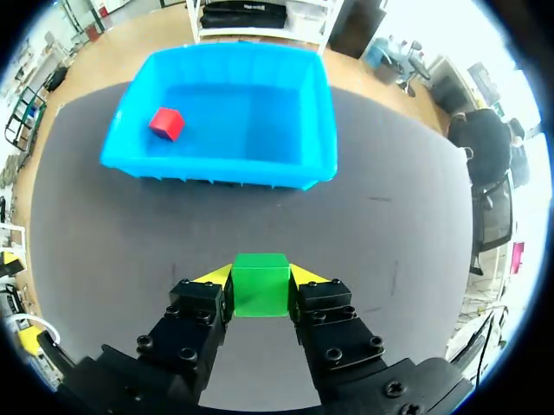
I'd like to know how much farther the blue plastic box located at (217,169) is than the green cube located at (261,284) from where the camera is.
0.044 meters
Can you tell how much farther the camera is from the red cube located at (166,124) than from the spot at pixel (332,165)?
0.032 meters
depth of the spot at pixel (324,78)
0.161 meters
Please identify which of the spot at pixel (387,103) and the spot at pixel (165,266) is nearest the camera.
the spot at pixel (165,266)
